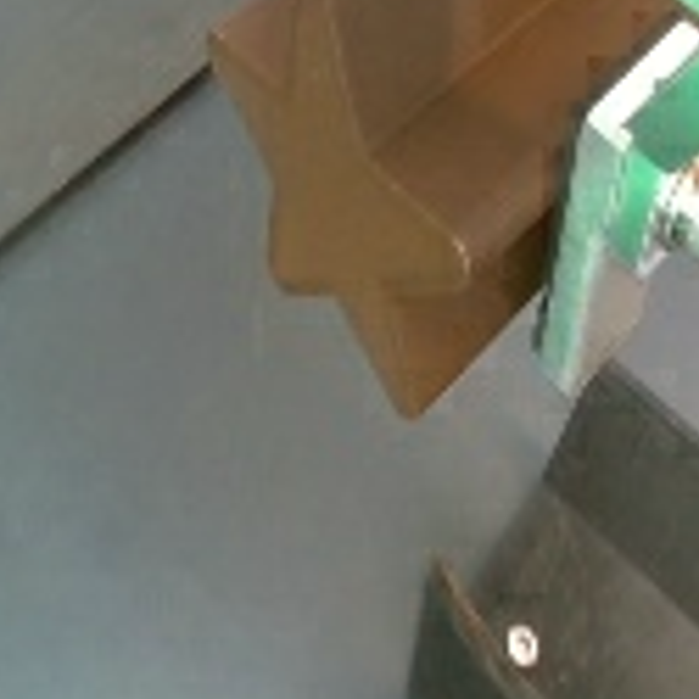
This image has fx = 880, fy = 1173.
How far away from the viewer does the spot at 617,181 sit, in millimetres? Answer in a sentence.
In camera coordinates, the spot at 617,181 has a depth of 107 millimetres.
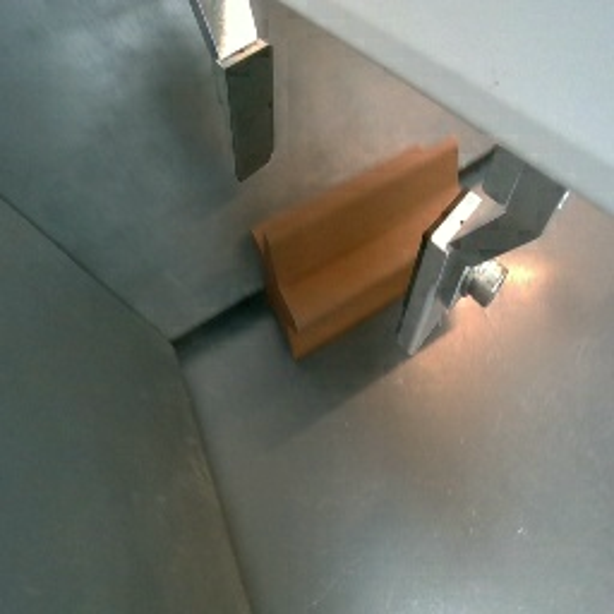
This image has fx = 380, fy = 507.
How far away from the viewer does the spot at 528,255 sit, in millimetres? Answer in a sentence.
In camera coordinates, the spot at 528,255 has a depth of 211 millimetres.
